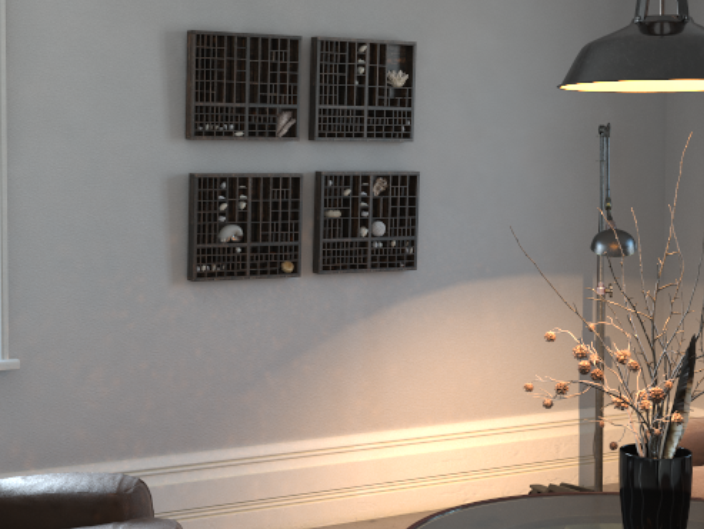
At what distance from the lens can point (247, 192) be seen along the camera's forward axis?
4909 mm

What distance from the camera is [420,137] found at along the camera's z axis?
17.6 feet

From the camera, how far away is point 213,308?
494 cm

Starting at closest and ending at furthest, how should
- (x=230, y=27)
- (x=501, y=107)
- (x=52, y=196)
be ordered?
1. (x=52, y=196)
2. (x=230, y=27)
3. (x=501, y=107)

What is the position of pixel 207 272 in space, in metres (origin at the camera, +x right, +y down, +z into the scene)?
(-0.56, 0.03, 4.91)

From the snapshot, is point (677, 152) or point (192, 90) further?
point (677, 152)

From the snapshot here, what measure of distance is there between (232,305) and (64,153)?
0.90 metres

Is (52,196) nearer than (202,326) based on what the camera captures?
Yes

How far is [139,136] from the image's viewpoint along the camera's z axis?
474 centimetres

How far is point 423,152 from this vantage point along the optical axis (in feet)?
17.7

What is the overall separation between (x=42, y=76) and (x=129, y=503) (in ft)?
5.58

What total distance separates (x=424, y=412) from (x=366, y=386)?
323 millimetres

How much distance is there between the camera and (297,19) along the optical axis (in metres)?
5.04

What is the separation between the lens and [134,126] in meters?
4.73

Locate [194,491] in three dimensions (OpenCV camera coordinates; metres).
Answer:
(-0.61, 0.88, 4.91)

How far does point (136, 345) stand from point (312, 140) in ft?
3.57

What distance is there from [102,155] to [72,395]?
0.90 m

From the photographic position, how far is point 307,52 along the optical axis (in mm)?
5073

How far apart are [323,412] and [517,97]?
1635 millimetres

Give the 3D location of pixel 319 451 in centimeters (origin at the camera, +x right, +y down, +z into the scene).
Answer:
(-14, 76, 520)

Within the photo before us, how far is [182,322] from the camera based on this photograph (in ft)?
16.0

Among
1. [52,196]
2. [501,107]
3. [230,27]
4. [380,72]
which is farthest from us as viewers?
[501,107]

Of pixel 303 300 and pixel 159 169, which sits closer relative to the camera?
pixel 159 169
